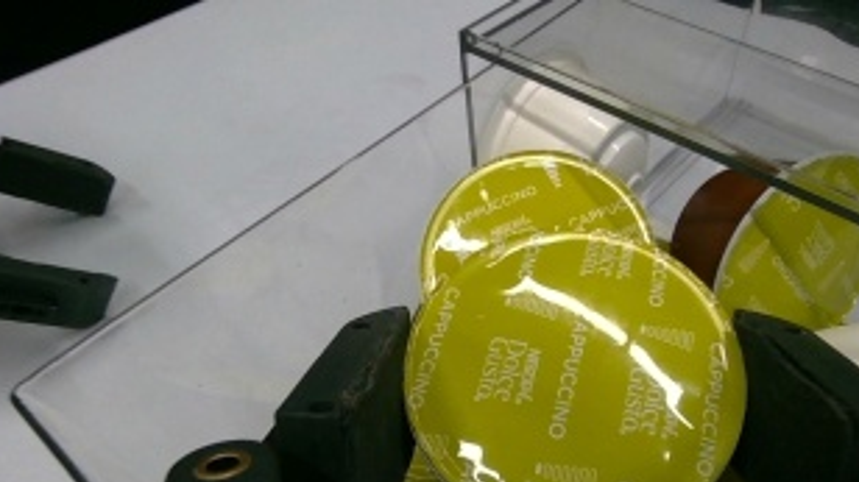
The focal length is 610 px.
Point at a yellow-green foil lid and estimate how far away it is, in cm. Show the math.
Location: (564, 377)
Opposite edges: (405, 387), (743, 387)
Apparent size = 743 - 405 = 338 px
Real size ~ 4.5 cm
Distance = focal length * real size / apparent size = 610 * 4.5 / 338 = 8.1 cm
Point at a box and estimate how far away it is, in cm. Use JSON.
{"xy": [771, 115], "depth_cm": 15.1}
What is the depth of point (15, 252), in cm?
25.8
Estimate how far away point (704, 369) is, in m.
0.08
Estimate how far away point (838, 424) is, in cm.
6.6
